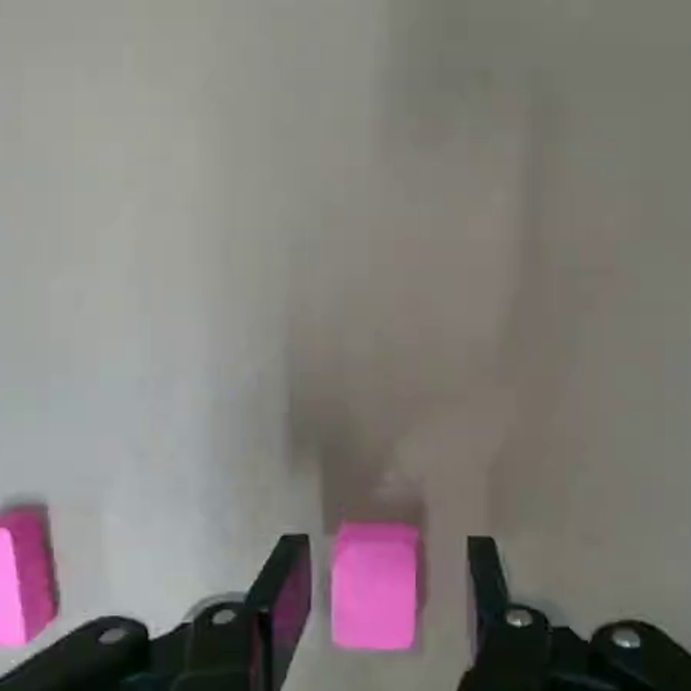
Prompt: Estimate the camera's range to the small pink rectangular block. [m]
Response: About 0.166 m.

Prompt: Set the gripper width for the small pink rectangular block: how wide is it (m)?
Response: Around 0.026 m, I'd say.

